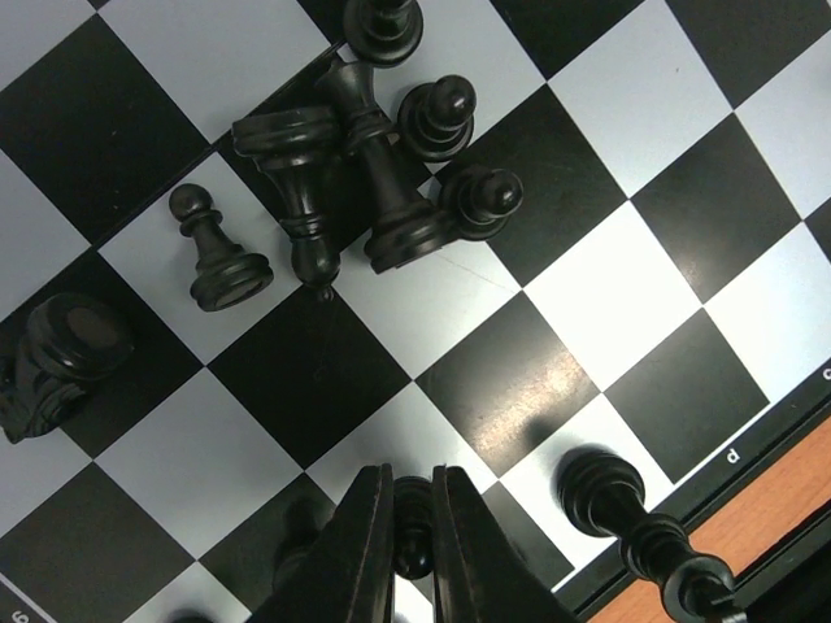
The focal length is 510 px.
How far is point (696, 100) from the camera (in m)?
0.11
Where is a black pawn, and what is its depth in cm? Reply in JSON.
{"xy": [231, 273], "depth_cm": 9.3}
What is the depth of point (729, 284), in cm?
11.8
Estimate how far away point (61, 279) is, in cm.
10.1
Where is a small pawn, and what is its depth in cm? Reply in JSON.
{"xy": [481, 195], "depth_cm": 8.9}
